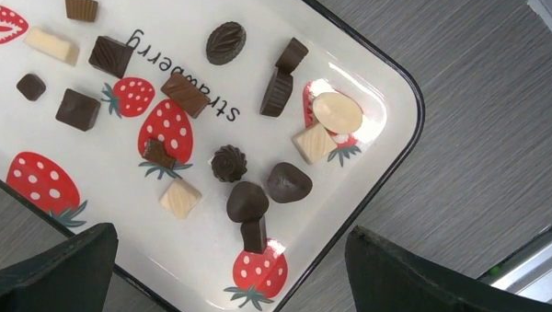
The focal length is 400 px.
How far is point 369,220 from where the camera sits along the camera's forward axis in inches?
13.18

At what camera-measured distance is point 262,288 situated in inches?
12.95

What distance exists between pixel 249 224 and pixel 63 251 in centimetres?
20.4

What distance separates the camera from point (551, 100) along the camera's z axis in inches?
13.14

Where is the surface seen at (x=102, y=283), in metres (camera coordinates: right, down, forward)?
(-0.061, 0.044, 0.131)

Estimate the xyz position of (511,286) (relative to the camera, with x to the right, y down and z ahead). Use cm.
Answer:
(19.4, 10.9, 34.1)

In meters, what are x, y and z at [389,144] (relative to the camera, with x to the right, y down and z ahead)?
(0.087, -0.009, 0.322)

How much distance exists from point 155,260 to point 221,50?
0.18 metres

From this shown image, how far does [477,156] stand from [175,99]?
0.800ft

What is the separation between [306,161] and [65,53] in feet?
0.68

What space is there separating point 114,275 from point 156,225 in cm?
6.2

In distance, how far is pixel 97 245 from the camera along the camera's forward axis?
125 millimetres

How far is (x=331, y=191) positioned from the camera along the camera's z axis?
1.077 feet

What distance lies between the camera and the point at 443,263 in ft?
1.11

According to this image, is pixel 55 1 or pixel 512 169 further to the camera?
pixel 512 169

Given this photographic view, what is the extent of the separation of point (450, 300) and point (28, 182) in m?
0.34

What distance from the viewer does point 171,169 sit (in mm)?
324

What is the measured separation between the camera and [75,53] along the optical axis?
12.30 inches

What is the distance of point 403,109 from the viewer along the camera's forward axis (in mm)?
321
